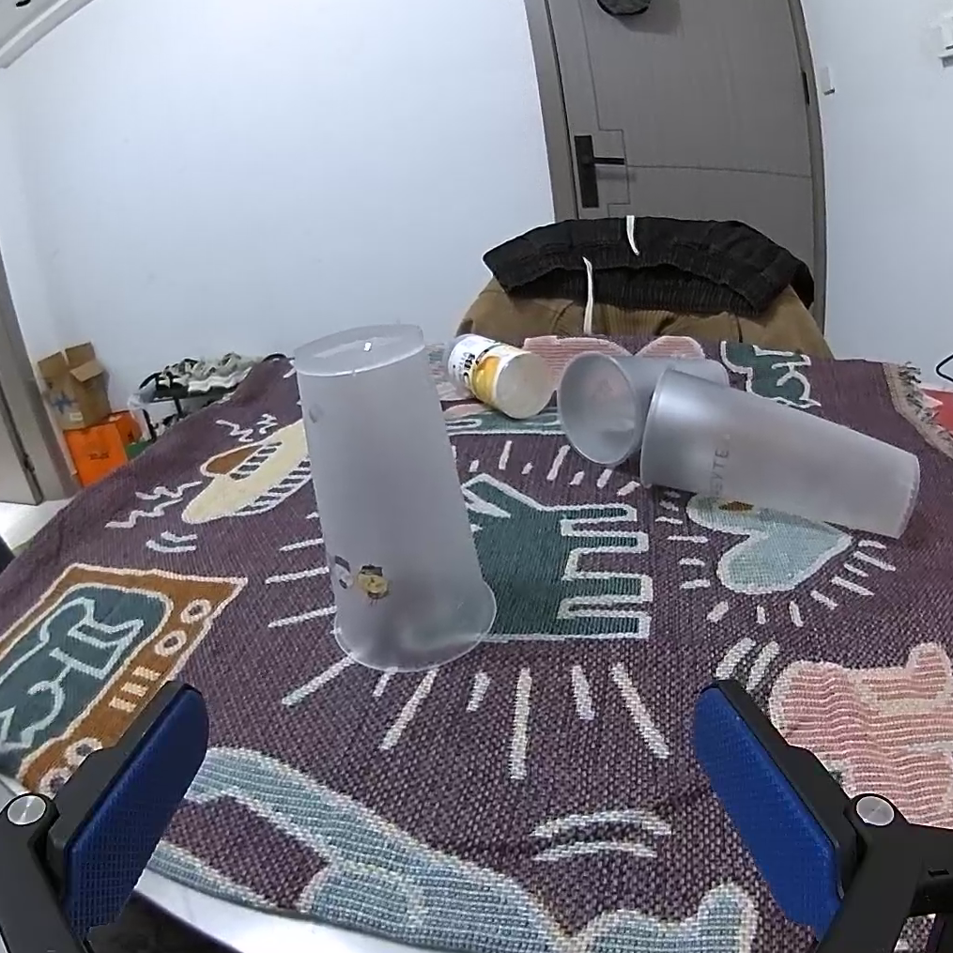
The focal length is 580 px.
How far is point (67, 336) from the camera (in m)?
2.285
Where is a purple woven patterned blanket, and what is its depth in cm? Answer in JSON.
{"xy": [519, 804], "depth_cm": 20.6}
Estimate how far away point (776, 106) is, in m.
1.236
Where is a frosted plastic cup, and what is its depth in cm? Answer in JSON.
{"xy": [415, 601], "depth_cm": 26.6}
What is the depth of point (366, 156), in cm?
164.3
